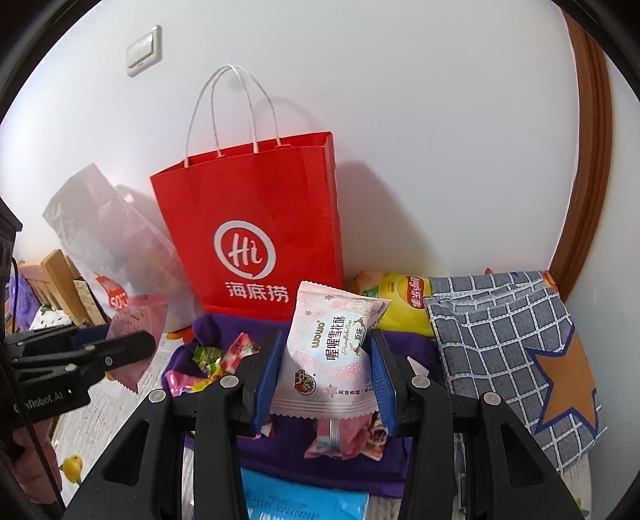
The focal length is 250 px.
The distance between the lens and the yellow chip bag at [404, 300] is 35.3 cm.
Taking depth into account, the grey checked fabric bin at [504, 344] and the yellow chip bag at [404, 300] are 17.1 cm apart.
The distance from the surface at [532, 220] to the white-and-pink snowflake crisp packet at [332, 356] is 46.2 cm.
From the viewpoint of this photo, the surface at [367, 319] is 11.3 cm away.
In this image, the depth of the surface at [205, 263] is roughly 31.2 cm.
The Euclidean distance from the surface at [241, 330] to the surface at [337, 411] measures 30.1 cm.
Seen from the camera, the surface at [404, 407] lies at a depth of 6.8 cm.
